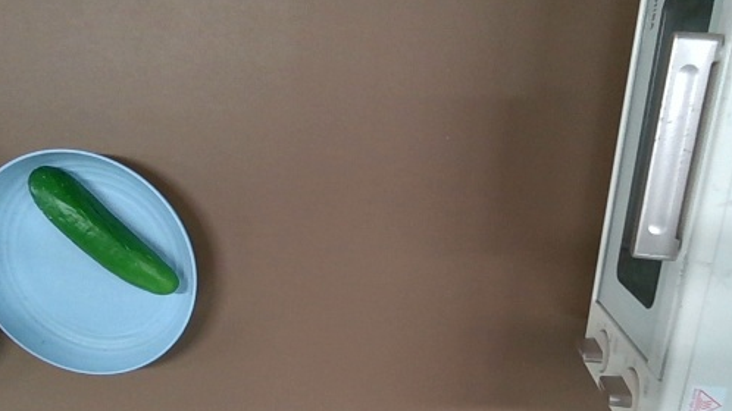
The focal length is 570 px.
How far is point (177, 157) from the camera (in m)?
0.533
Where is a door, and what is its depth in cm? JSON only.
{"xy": [648, 185], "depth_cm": 34.3}
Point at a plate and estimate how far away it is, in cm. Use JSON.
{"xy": [28, 317], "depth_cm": 56.8}
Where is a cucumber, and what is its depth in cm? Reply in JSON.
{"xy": [102, 229], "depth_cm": 51.4}
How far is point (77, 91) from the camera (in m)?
0.519
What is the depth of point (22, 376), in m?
0.605
